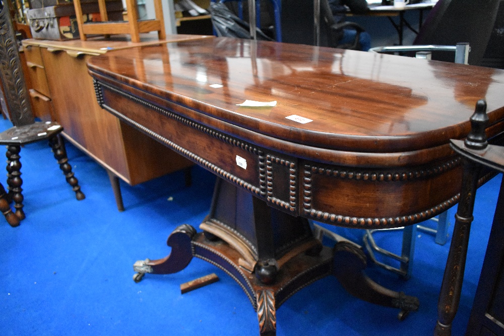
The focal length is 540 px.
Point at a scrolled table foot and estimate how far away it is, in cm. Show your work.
Location: (363, 283)
Edge pixels: (333, 253), (407, 314)
Span in the image = √((407 − 333)² + (314 − 253)²) = 96 px
Actual span ≈ 31.2 cm
Depth = focal length × actual span / span in the image = 540 × 31.2 / 96 = 175.5 cm
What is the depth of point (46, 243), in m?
2.225
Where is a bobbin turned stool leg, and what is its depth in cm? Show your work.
Location: (15, 179)
Edge pixels: (11, 144), (19, 218)
Span in the image = √((19 − 11)² + (218 − 144)²) = 74 px
Actual span ≈ 33.0 cm
Depth = focal length × actual span / span in the image = 540 × 33.0 / 74 = 240.8 cm
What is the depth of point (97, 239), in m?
2.233
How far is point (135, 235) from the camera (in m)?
2.247
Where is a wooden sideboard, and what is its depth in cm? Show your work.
Location: (84, 113)
Edge pixels: (35, 39), (151, 178)
Span in the image = √((151 − 35)² + (178 − 39)²) = 181 px
Actual span ≈ 79.4 cm
Depth = focal length × actual span / span in the image = 540 × 79.4 / 181 = 236.9 cm
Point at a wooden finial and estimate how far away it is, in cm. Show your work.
Location: (478, 127)
Edge pixels: (475, 148), (482, 99)
Span in the image = √((482 − 475)² + (148 − 99)²) = 49 px
Actual span ≈ 10.5 cm
Depth = focal length × actual span / span in the image = 540 × 10.5 / 49 = 115.7 cm
